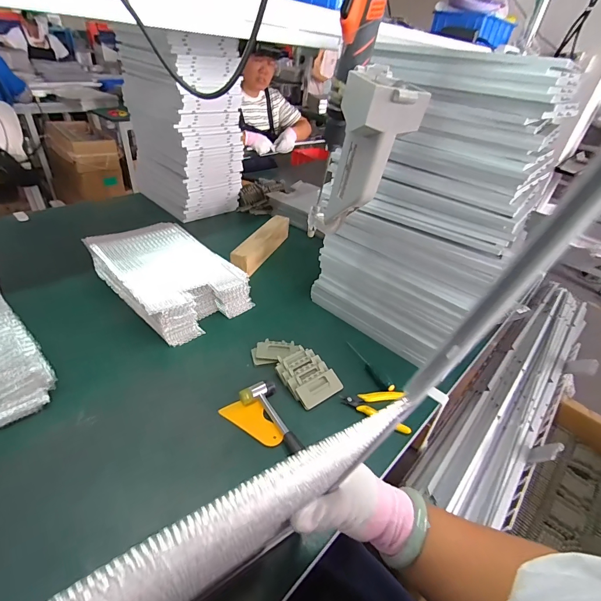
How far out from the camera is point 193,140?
0.99m

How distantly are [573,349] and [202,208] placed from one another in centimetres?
124.4

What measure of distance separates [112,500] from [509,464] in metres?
0.72

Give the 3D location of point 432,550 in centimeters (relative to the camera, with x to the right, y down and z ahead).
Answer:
(12.7, 24.1, 33.1)

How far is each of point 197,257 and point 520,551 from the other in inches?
28.68

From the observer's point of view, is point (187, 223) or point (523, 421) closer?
point (523, 421)

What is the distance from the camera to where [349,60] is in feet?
1.19

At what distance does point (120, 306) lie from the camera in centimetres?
72.5

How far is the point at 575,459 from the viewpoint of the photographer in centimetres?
85.6

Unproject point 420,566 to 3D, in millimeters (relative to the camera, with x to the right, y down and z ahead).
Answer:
(115, 255, 329)

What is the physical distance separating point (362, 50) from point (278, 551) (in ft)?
1.86

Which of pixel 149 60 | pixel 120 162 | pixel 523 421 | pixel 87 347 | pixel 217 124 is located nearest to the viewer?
pixel 87 347

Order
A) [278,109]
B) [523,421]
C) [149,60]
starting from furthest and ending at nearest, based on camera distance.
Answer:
[278,109], [149,60], [523,421]

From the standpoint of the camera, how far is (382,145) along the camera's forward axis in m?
0.33

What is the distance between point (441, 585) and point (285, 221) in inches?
34.87

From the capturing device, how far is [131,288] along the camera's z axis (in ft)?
2.14

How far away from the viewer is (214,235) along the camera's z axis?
116.7cm

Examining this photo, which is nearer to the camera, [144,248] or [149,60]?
[144,248]

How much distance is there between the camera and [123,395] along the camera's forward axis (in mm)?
555

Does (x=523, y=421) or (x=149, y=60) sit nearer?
(x=523, y=421)

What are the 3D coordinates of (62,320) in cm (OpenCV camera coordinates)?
(-45.6, 3.8, 65.9)

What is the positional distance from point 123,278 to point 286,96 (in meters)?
1.44

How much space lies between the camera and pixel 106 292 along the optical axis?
75.7cm
